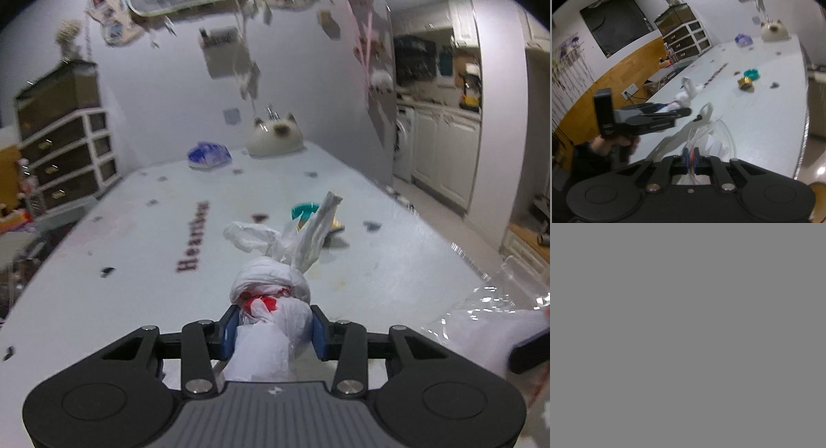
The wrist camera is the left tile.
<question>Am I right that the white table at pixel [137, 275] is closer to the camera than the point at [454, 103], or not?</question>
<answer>yes</answer>
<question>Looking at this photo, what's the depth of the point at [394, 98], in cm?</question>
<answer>83.7 centimetres</answer>
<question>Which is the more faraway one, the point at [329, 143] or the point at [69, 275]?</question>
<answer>the point at [329, 143]</answer>
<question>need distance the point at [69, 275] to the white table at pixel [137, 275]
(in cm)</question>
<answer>15.7 centimetres</answer>
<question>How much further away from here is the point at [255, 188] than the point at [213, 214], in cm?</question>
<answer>7.9 centimetres</answer>
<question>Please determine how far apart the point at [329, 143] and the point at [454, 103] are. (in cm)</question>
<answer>217.1 centimetres</answer>
